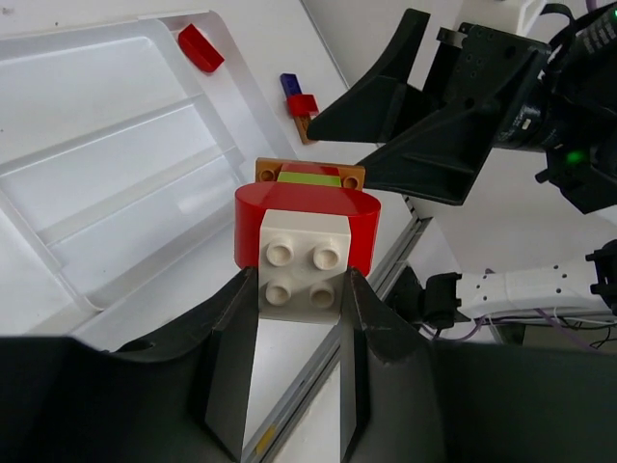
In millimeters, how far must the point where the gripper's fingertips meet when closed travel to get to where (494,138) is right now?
159

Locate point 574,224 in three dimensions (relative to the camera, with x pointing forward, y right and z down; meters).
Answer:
(0.755, 0.535, -0.022)

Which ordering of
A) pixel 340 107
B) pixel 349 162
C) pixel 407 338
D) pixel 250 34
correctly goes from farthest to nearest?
pixel 349 162 → pixel 250 34 → pixel 340 107 → pixel 407 338

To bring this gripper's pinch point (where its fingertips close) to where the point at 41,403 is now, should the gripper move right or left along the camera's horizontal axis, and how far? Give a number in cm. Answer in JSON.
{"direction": "left", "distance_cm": 2.0}

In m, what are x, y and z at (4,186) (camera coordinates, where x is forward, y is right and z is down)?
(0.352, -0.286, -0.045)

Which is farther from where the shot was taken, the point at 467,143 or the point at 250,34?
the point at 250,34

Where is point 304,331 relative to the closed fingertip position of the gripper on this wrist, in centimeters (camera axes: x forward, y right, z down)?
(42.5, -0.1, 12.9)

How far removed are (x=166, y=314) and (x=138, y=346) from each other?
392 mm

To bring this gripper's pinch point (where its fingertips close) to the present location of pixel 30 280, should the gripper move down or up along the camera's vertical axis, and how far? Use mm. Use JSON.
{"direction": "down", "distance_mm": 26}

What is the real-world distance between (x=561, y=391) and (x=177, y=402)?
0.054 m

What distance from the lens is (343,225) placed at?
0.457ft

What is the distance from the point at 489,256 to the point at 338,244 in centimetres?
87.3

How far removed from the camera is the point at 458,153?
241mm

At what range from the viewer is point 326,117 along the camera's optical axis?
283 mm

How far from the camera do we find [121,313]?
40.2 centimetres

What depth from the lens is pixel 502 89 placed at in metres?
0.217

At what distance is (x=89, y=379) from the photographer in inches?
1.69

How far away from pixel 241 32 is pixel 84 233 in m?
0.420

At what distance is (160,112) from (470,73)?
38.5 centimetres

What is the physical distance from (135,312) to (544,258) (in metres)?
0.822

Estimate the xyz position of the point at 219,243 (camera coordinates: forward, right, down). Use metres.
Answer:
(0.503, -0.118, 0.011)

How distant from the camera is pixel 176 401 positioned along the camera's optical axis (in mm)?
61

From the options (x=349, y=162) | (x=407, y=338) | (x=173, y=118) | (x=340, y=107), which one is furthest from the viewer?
(x=349, y=162)

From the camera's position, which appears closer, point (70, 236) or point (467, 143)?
point (467, 143)

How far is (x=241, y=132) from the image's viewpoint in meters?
0.570

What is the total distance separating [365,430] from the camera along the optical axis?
69mm

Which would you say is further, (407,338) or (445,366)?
(407,338)
